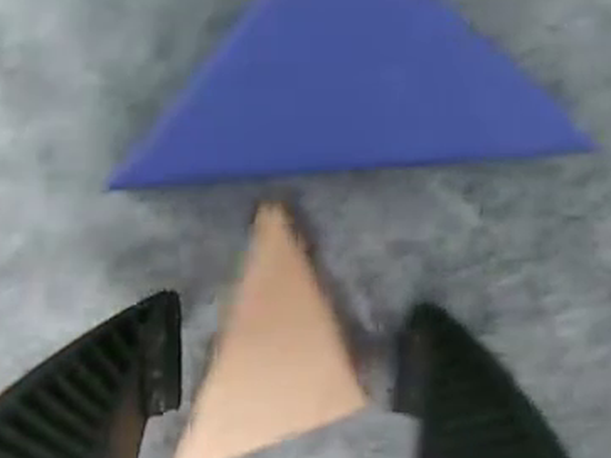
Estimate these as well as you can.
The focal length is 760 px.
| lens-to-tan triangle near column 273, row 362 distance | 4.6in |
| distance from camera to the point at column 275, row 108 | 4.0in |
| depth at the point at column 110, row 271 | 4.7in |
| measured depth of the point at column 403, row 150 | 4.1in |
